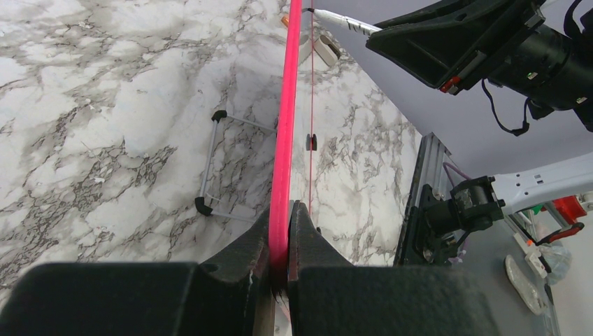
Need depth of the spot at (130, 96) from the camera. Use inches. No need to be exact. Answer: 14
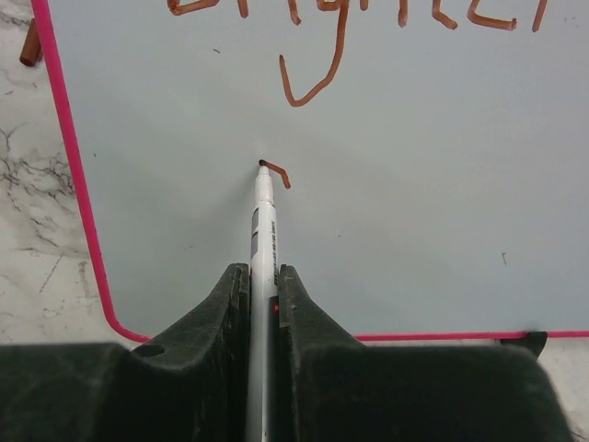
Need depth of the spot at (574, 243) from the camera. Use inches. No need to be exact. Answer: 10
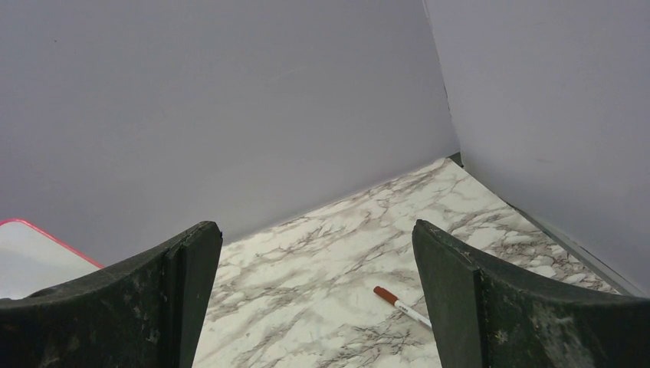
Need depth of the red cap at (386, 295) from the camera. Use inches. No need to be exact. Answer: 18
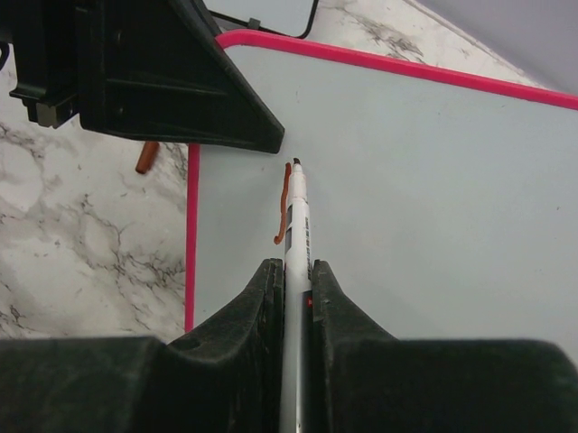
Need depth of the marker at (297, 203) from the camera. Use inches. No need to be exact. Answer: 7
